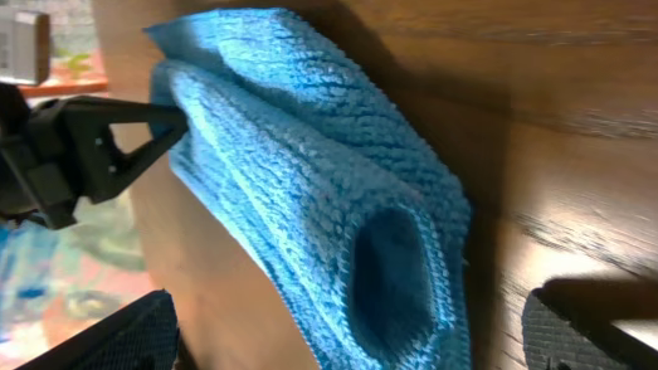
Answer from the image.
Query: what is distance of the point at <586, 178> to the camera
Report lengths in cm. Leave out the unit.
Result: 7.8
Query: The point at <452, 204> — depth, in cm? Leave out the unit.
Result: 10.1
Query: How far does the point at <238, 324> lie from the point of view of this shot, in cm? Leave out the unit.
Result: 34.4
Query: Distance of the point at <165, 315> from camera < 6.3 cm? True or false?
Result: false
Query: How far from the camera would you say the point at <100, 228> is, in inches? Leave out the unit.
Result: 49.5
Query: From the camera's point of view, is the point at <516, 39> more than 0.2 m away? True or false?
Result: false
